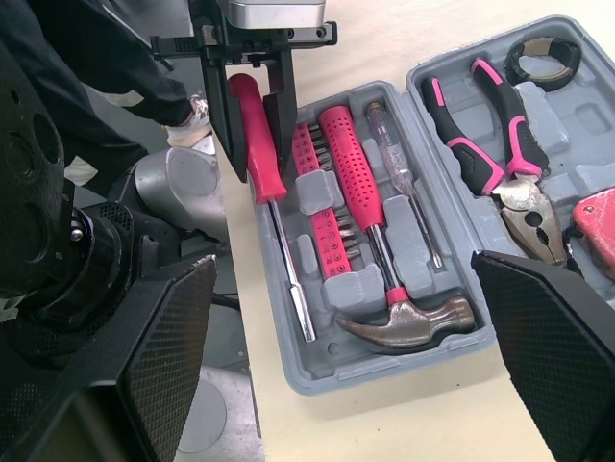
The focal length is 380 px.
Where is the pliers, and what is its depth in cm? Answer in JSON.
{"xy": [528, 214], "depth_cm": 21.7}
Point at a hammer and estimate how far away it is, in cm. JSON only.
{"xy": [410, 326], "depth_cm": 21.1}
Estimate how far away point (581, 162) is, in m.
0.229
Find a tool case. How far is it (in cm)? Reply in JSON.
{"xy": [575, 135], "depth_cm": 23.7}
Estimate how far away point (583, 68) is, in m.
0.252
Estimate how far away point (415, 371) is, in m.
0.214
